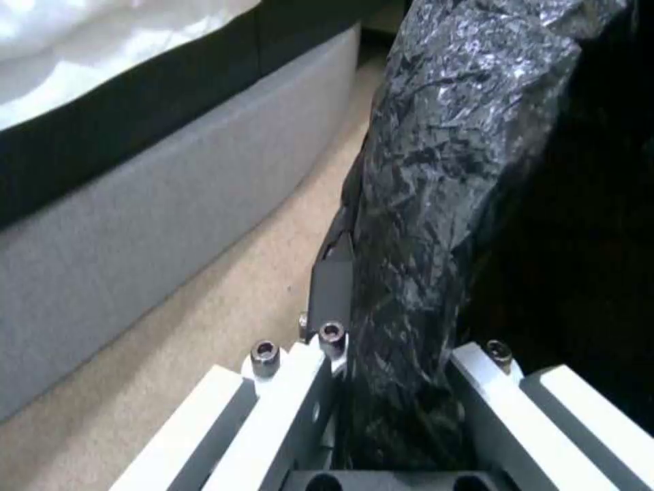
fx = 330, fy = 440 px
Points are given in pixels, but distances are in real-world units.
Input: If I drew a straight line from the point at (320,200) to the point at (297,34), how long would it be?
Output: 0.244 m.
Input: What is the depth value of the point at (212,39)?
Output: 0.446 m.
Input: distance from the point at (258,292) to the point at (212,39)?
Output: 0.282 m.
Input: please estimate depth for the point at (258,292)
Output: 0.537 m.
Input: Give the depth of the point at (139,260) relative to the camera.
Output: 0.458 m.
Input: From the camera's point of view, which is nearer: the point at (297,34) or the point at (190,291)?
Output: The point at (190,291).
